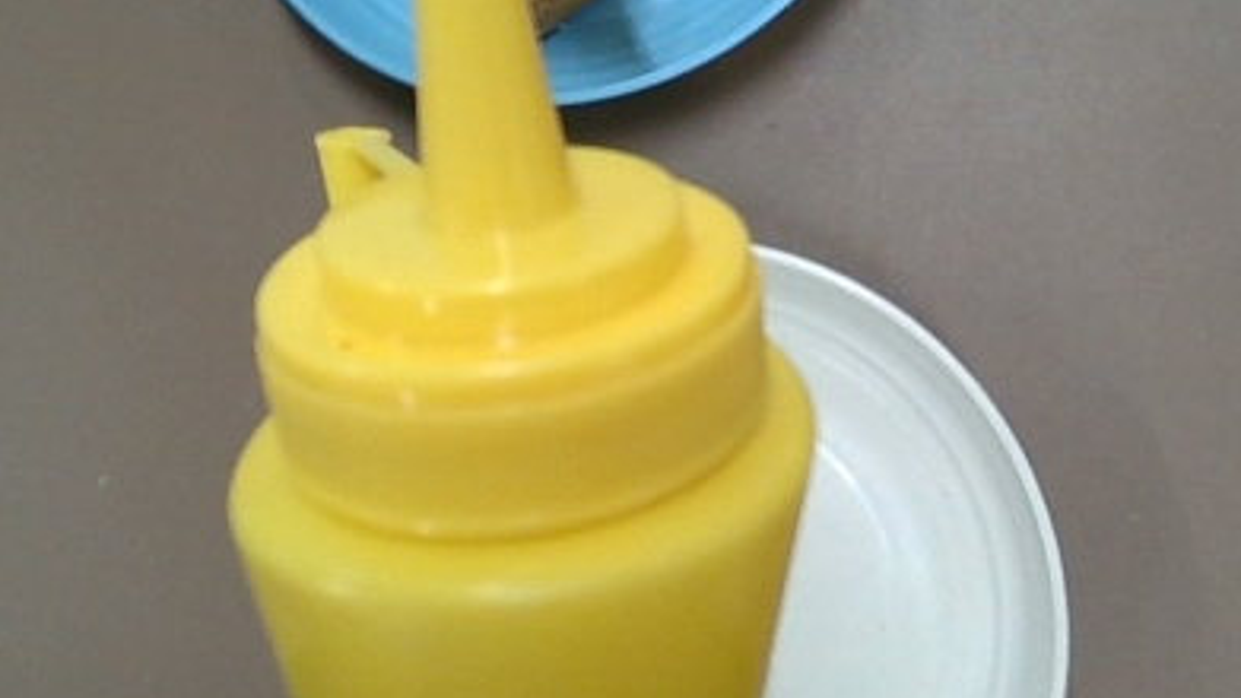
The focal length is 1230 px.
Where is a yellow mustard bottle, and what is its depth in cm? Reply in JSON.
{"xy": [522, 480], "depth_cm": 7.4}
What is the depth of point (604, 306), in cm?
7.6
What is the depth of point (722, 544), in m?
0.08
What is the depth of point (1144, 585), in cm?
32.6
